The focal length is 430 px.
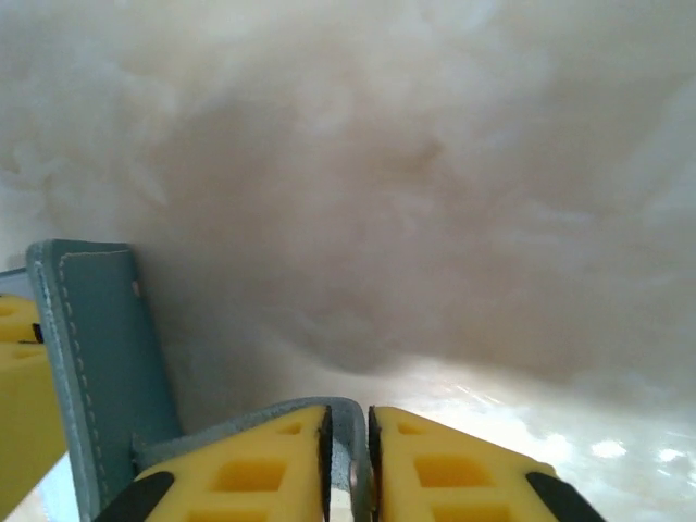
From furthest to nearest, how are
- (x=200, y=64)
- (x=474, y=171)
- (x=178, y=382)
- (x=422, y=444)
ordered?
(x=178, y=382) → (x=200, y=64) → (x=474, y=171) → (x=422, y=444)

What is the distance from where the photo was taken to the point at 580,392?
0.098 meters

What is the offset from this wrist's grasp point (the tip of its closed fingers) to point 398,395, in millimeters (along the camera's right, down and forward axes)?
(13, 0, 22)

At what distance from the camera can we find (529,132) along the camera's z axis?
91mm

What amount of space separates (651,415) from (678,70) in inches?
2.81

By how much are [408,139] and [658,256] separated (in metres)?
0.059

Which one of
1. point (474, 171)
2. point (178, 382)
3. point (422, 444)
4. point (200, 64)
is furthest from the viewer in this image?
point (178, 382)

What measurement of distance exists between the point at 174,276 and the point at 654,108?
0.132m

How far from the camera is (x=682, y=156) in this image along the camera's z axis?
0.269 ft

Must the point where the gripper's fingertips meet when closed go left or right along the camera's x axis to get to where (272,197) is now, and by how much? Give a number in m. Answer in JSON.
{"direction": "left", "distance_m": 0.022}

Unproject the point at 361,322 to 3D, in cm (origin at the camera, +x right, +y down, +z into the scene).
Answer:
(0.4, 1.5, 11.6)

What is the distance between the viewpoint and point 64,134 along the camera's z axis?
0.144 m

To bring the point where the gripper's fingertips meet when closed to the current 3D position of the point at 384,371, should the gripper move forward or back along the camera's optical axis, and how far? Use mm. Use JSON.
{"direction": "forward", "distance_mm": 23}

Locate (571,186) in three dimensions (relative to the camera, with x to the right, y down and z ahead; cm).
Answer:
(4.7, -1.7, 9.0)

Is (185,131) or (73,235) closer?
(185,131)

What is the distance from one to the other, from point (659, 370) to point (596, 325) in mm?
15

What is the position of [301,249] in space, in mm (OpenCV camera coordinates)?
(-13, -4, 118)

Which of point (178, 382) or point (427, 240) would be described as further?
point (178, 382)

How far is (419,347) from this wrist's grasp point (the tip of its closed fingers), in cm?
2.9

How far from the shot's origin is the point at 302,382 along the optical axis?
0.416ft

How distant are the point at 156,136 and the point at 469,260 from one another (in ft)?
0.325

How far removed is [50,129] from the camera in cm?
14.6

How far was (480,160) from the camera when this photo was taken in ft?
0.315

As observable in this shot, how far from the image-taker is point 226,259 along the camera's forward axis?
12.8 cm

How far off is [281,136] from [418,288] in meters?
0.054

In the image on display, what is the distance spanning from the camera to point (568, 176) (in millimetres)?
90
